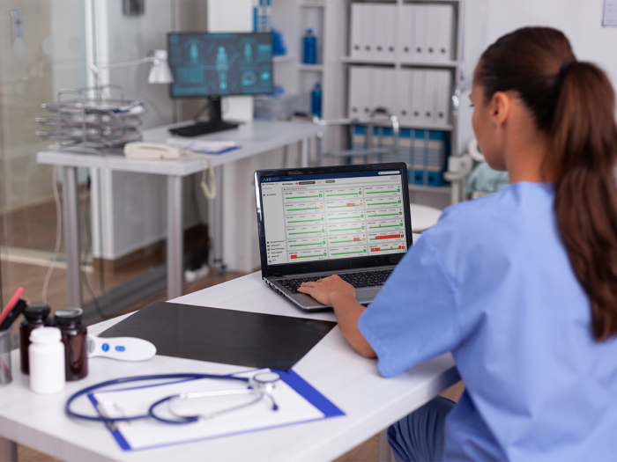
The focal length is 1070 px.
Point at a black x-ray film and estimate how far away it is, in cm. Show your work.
Pixel: (223, 335)
Endpoints: (101, 333), (316, 342)
Apparent size = sqrt((316 - 101)**2 + (342 - 333)**2) = 215 px
True size ~ 39.8 cm
Distance = focal length * true size / apparent size = 1070 * 39.8 / 215 = 198.1 cm
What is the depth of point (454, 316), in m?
1.706
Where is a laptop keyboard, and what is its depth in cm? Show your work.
Pixel: (345, 276)
Endpoints: (277, 282), (391, 273)
Apparent size = sqrt((391 - 277)**2 + (282 - 273)**2) = 114 px
True size ~ 24.3 cm
Distance = focal length * true size / apparent size = 1070 * 24.3 / 114 = 228.1 cm
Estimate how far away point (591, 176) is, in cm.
169.3
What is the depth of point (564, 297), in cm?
169.7
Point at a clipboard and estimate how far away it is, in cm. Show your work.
Pixel: (220, 426)
Endpoints: (99, 414), (338, 408)
Apparent size = sqrt((338 - 99)**2 + (414 - 408)**2) = 239 px
True size ~ 37.7 cm
Distance = focal length * true size / apparent size = 1070 * 37.7 / 239 = 168.8 cm
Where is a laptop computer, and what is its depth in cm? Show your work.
Pixel: (332, 227)
Endpoints: (260, 245), (408, 208)
Apparent size = sqrt((408 - 260)**2 + (245 - 208)**2) = 153 px
True size ~ 32.7 cm
Distance = focal length * true size / apparent size = 1070 * 32.7 / 153 = 228.7 cm
